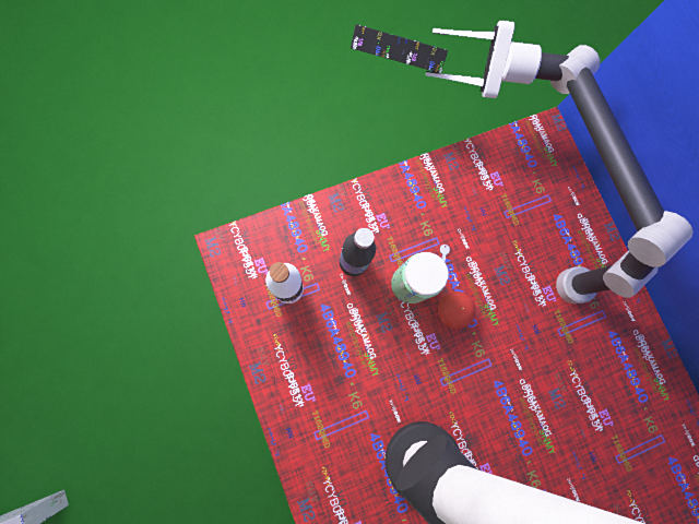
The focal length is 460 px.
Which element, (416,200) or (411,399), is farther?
(416,200)

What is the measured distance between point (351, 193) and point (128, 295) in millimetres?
1222

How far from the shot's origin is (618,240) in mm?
1001

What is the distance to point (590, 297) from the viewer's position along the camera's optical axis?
0.938 m

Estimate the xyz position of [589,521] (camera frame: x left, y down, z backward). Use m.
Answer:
(-0.198, 0.214, -0.381)

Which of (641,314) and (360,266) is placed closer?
(360,266)

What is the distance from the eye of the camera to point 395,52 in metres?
0.812

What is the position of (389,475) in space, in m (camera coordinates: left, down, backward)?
(-0.074, 0.396, -0.856)

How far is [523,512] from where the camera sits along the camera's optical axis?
453 mm

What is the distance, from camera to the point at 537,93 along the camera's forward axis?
206.5 centimetres

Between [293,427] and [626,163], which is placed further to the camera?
[293,427]

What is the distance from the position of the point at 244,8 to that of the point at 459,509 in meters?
2.138

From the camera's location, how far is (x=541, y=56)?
79.4 centimetres

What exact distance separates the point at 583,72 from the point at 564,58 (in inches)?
1.67

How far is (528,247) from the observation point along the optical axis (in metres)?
0.984

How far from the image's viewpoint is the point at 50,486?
166.4 centimetres

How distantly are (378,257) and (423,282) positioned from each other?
0.178 meters
